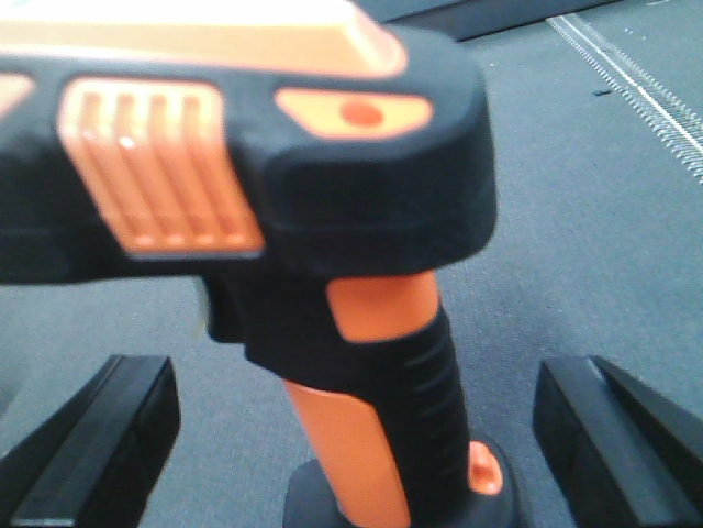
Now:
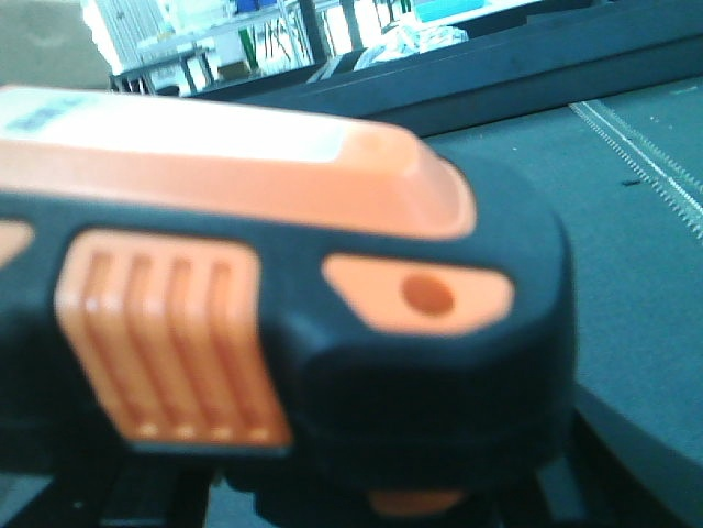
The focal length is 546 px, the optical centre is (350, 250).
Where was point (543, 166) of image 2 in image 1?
[518, 80]
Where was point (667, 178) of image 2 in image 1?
[637, 87]
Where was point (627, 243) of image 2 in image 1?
[595, 149]
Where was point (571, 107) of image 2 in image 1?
[548, 21]
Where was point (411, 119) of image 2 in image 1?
hidden
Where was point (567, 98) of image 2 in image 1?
[544, 12]
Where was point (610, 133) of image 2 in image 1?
[585, 46]
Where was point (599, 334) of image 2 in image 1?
[564, 232]
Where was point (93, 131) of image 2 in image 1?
out of view
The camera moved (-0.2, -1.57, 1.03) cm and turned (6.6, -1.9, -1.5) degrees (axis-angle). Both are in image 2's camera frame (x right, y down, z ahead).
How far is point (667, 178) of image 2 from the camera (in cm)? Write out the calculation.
Match in image 1: (637, 87)
Lens distortion: small
Corrected for the turn = (637, 87) rotated by (-6.6, 1.9, 1.5) degrees = (656, 159)
Shift in y = 159 − 178 = -19 px
Pixels from centre = 159 − 250 = -91 px
Depth = (focal length × move down − pixels from centre × move ahead) / shift = (546 × (-1.57) − (-91) × 1.03) / (-19) = (-857.22 − (-93.73)) / (-19) = -763.49 / (-19) = 40.2 cm
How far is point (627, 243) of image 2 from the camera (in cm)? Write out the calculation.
Match in image 1: (595, 149)
Lens distortion: small
Corrected for the turn = (595, 149) rotated by (-6.6, 1.9, 1.5) degrees = (615, 219)
Shift in y = 219 − 243 = -24 px
Pixels from centre = 219 − 250 = -31 px
Depth = (focal length × move down − pixels from centre × move ahead) / shift = (546 × (-1.57) − (-31) × 1.03) / (-24) = (-857.22 − (-31.93)) / (-24) = -825.29 / (-24) = 34.4 cm
